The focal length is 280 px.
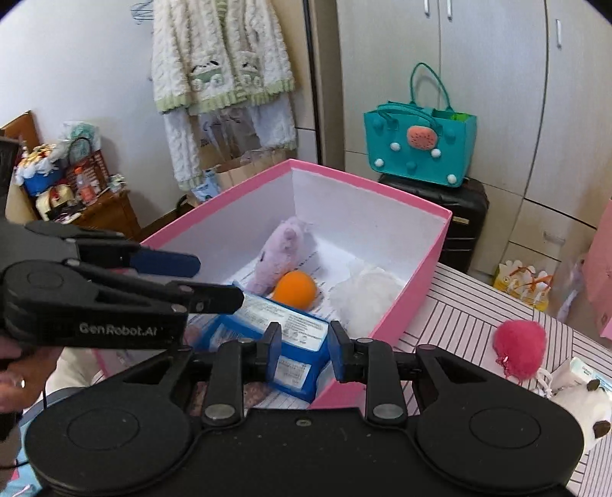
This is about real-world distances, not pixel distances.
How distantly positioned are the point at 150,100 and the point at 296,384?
5.230 feet

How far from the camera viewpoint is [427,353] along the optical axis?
0.286ft

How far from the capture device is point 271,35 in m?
0.832

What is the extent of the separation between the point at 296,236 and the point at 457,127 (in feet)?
2.042

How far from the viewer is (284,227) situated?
284 mm

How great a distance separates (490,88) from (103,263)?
0.984 meters

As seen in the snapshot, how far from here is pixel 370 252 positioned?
1.084 ft

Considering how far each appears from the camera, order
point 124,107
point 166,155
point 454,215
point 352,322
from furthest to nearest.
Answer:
1. point 166,155
2. point 124,107
3. point 454,215
4. point 352,322

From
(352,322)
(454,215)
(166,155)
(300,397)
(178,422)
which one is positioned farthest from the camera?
(166,155)

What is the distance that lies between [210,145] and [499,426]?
64.46 inches

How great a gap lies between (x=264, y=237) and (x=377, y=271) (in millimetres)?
158

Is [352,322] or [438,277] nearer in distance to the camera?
[352,322]

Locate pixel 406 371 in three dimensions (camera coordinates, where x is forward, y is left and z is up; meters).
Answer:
(0.089, -0.036, -0.037)

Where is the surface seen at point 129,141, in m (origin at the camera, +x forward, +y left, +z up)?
(1.208, 0.918, 0.660)

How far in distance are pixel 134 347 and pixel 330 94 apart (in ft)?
3.828

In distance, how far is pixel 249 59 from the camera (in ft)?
2.870

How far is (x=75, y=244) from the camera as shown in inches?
5.26

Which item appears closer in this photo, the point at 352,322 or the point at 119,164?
the point at 352,322

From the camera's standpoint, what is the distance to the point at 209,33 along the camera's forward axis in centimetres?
70.7

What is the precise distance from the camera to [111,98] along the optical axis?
100.9 cm

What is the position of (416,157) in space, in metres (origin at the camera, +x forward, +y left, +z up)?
(0.724, -0.323, 0.307)

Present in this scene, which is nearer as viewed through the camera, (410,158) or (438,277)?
(438,277)

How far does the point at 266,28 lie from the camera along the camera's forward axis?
80.7 cm
